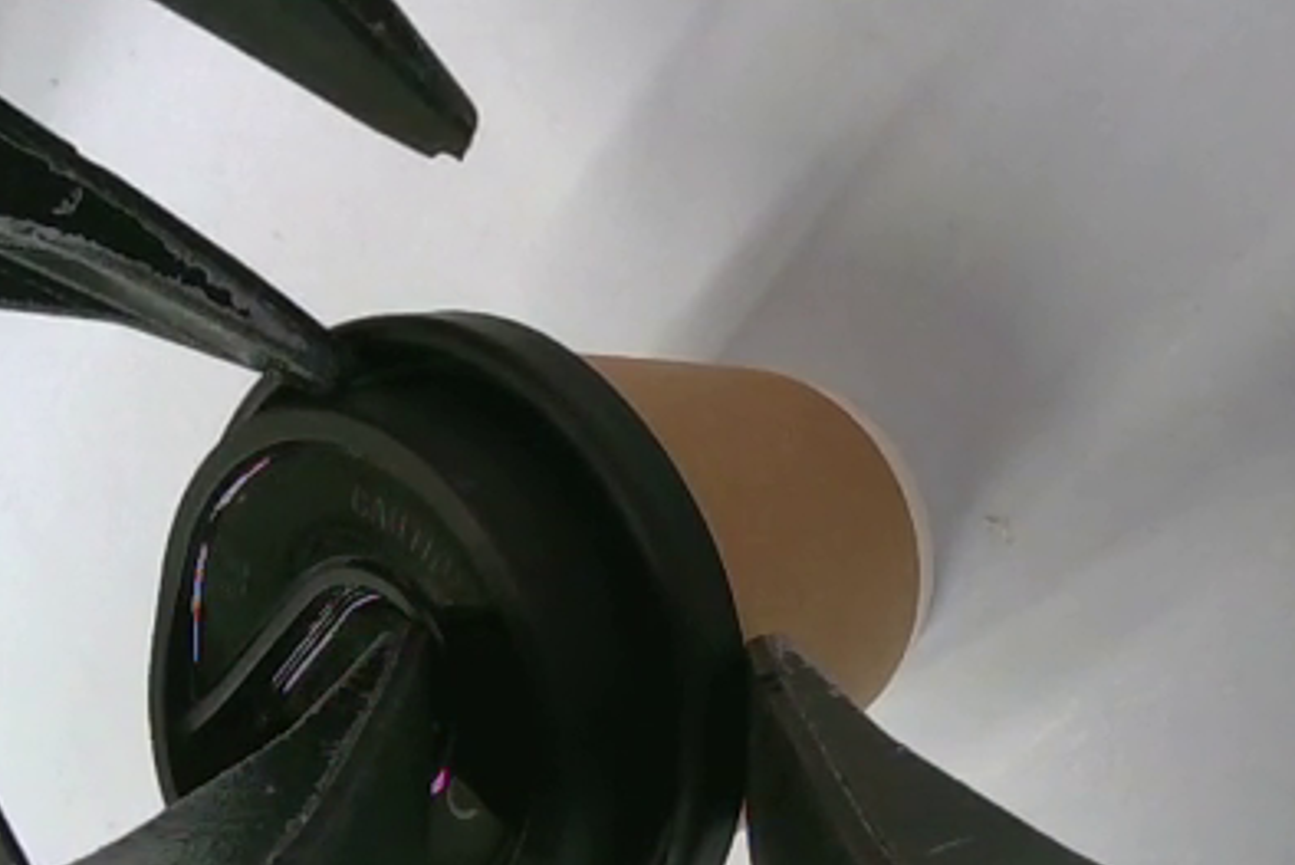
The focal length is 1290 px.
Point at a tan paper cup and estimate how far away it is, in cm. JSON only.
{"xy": [810, 504], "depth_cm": 18.1}
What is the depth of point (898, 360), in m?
0.214
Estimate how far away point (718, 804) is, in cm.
14.1
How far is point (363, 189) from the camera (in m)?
0.284
